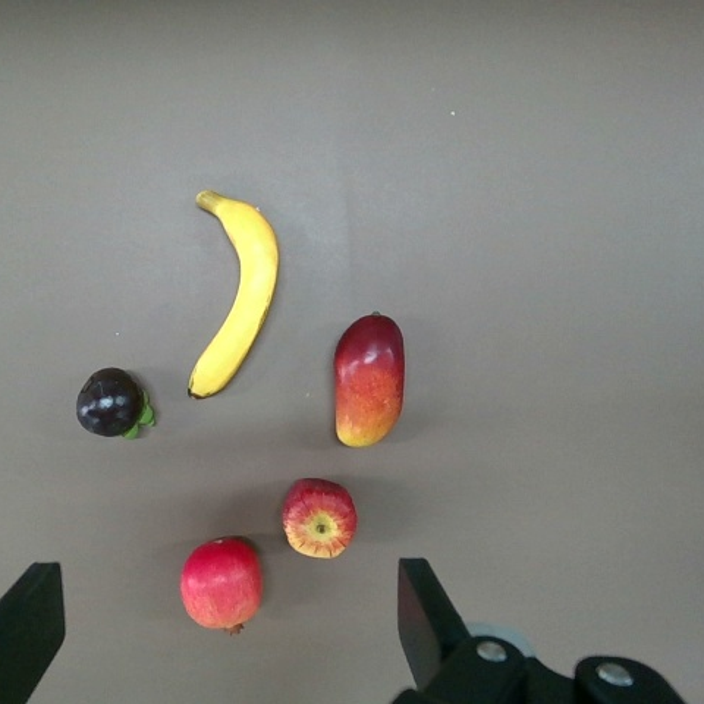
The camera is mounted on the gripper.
To drag the dark purple round fruit seen at (109, 402) across to the banana, does it go up or down in the image?
a) up b) down
-> a
Toward the dark purple round fruit seen at (109, 402), does the apple need to move up or down in the image?
a) down b) up
-> b
In the image, is the mango up or down from the crowned fruit seen at (220, 581)?
a) down b) up
-> b
